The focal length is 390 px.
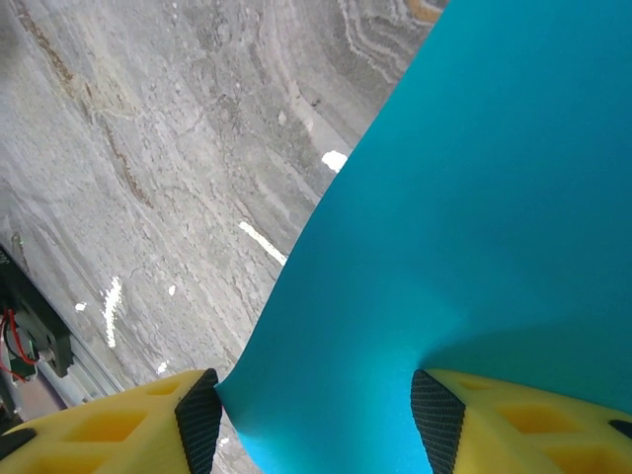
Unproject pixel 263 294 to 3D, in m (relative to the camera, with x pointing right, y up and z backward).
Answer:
(-0.016, -0.017, -0.118)

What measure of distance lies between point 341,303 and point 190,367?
4.42 inches

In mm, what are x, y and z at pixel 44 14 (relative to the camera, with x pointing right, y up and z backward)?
(-94, 77, -132)

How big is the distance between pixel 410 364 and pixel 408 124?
51mm

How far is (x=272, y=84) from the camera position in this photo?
8.6 centimetres

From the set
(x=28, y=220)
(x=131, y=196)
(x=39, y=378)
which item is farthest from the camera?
(x=39, y=378)

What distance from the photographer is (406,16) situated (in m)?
0.06

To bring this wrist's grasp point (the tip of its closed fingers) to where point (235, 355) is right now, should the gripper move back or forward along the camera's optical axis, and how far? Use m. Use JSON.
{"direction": "forward", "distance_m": 0.048}

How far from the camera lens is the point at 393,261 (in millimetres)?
78

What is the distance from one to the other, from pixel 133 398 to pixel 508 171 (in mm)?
80

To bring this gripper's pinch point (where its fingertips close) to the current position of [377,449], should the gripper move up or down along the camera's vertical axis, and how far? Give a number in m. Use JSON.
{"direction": "down", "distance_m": 0.019}

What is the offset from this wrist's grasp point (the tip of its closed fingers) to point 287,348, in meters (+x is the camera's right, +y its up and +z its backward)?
(-0.009, 0.007, -0.004)

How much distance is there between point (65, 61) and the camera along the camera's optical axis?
0.14 meters

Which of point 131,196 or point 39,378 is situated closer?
point 131,196

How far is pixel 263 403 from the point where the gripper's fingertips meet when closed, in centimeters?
1.8

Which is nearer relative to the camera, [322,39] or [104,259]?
[322,39]

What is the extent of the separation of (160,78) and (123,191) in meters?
0.06

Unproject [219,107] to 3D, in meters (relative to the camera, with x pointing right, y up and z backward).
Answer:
(-0.025, 0.033, -0.098)

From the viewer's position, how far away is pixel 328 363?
94mm

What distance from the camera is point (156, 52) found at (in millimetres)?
105

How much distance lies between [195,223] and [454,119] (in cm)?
8.8

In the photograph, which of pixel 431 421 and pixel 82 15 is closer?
pixel 431 421

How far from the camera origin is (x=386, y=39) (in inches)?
2.65

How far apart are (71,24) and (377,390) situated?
0.15 meters

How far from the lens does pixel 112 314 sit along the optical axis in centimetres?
20.6

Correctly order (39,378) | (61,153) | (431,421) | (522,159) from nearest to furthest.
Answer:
(522,159)
(431,421)
(61,153)
(39,378)

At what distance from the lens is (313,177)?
0.291 feet
